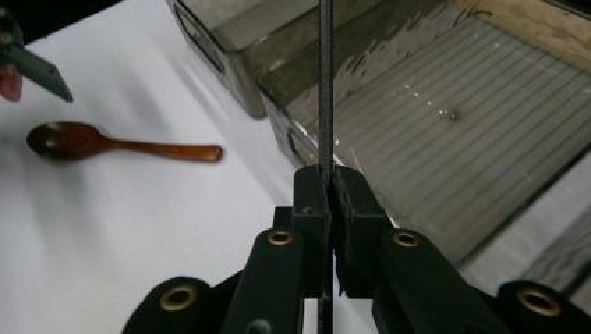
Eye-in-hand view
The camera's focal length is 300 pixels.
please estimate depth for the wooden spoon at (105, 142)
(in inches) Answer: 10.7 inches.
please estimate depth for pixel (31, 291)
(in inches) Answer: 8.7 inches.
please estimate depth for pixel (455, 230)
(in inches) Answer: 7.9 inches.
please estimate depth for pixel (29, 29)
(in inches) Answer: 15.8 inches.
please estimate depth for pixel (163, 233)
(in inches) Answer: 9.1 inches.
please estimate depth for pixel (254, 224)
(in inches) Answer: 8.8 inches.
